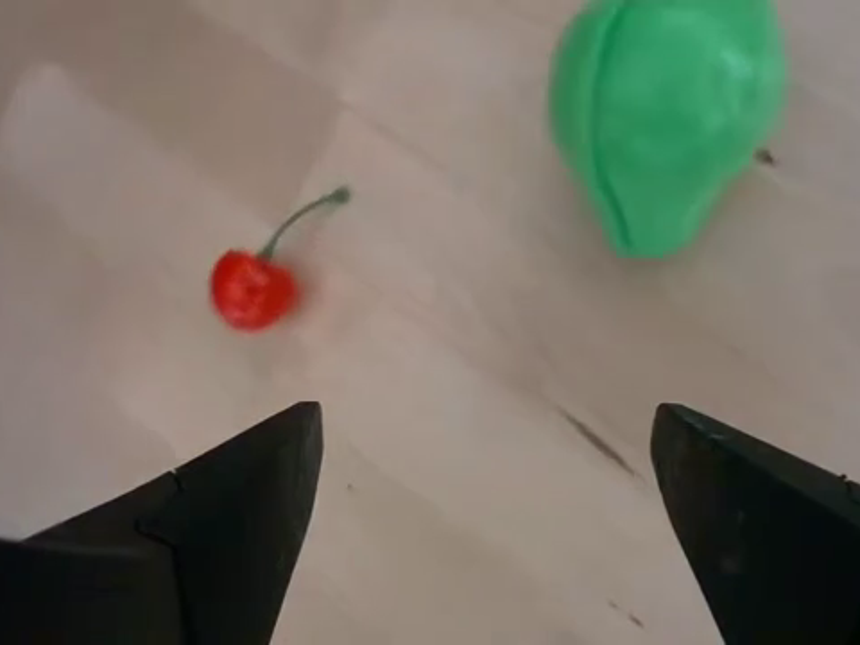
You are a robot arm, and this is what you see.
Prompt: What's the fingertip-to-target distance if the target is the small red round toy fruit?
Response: 9.9 cm.

